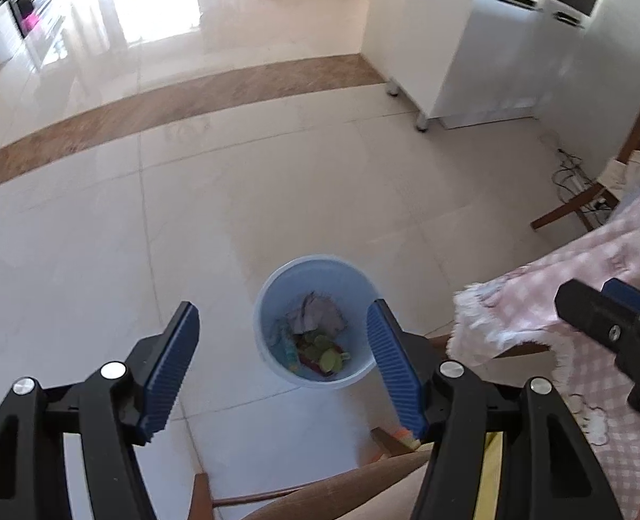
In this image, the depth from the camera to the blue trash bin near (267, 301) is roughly sixty centimetres.
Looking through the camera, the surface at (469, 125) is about one hundred twenty-four centimetres away.
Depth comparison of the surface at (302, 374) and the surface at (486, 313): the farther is the surface at (302, 374).
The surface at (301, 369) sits seventy-two centimetres from the camera.
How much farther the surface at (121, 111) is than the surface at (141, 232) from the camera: twenty centimetres.
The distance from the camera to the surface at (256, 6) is one hundred fifty-five centimetres.
